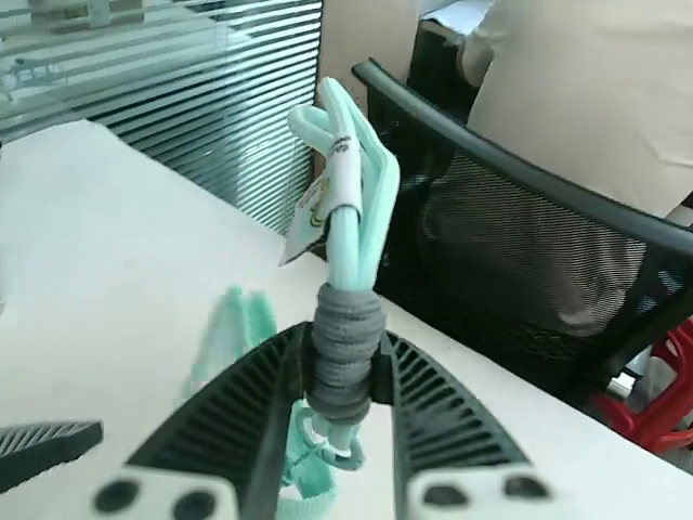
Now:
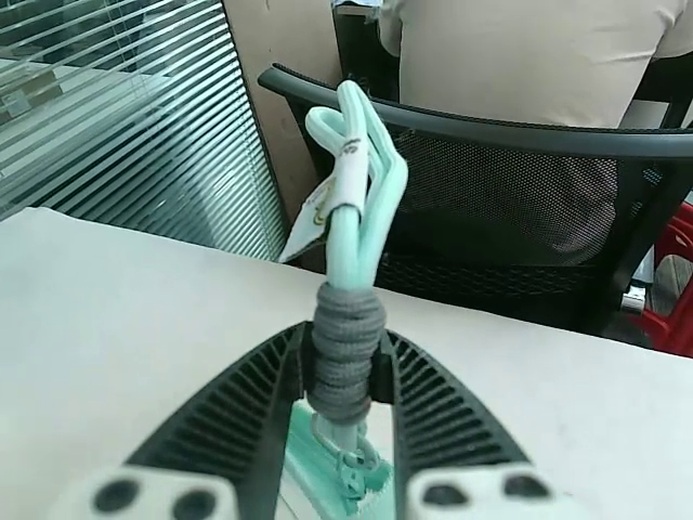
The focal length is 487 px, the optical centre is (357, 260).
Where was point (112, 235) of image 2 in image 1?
[155, 172]
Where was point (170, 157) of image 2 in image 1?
[223, 115]
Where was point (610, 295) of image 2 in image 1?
[600, 375]
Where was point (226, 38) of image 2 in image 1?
[316, 17]
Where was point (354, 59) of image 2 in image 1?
[421, 77]
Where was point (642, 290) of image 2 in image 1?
[631, 380]
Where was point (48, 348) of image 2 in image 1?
[69, 259]
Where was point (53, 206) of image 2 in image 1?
[108, 125]
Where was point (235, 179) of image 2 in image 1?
[275, 154]
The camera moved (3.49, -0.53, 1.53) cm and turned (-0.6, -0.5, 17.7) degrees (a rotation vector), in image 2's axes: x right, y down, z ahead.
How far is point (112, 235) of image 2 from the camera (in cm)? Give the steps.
Match in image 1: (155, 172)
Lens distortion: small
Corrected for the turn = (155, 172) rotated by (0.6, 0.5, -17.7) degrees = (142, 232)
Disparity in x = 142 - 112 = 30 px
Pixels from centre = 142 - 357 = -215 px
Depth = (focal length · move right - pixels from centre · move ahead) / disparity = (487 · 3.49 - (-215) · 1.53) / 30 = (1699.63 - (-328.95)) / 30 = 2028.58 / 30 = 67.6 cm
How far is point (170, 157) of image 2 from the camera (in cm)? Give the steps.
Match in image 1: (223, 115)
Lens distortion: small
Corrected for the turn = (223, 115) rotated by (0.6, 0.5, -17.7) degrees = (189, 157)
Disparity in x = 189 - 170 = 19 px
Pixels from centre = 189 - 357 = -168 px
Depth = (focal length · move right - pixels from centre · move ahead) / disparity = (487 · 3.49 - (-168) · 1.53) / 19 = (1699.63 - (-257.04)) / 19 = 1956.67 / 19 = 103.0 cm
